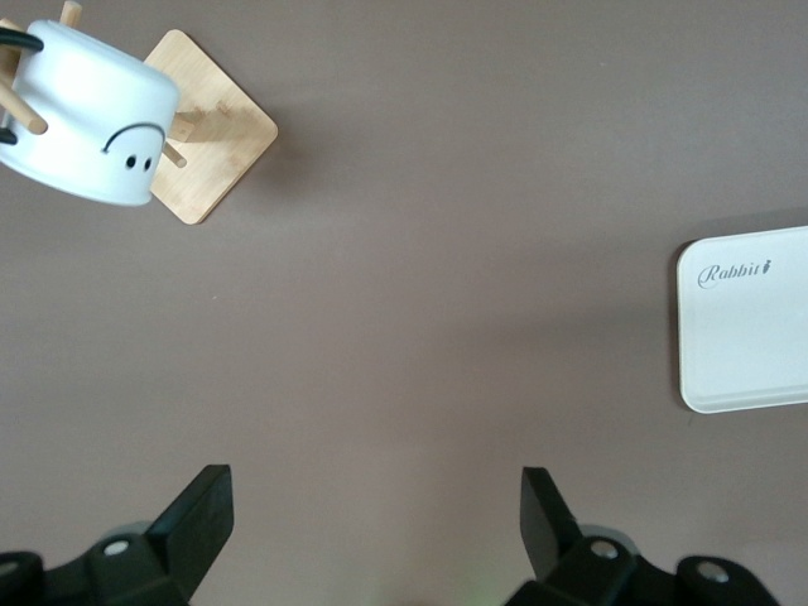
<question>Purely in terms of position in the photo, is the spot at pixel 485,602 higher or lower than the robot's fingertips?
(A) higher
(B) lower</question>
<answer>B</answer>
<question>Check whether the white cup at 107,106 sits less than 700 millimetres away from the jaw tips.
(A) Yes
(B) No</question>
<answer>A</answer>
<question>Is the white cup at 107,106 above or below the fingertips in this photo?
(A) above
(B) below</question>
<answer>A</answer>
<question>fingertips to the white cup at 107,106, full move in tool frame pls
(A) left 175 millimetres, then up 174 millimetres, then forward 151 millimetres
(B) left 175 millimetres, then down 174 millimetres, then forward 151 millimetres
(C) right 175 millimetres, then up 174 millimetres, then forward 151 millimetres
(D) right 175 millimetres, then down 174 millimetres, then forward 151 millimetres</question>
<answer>A</answer>
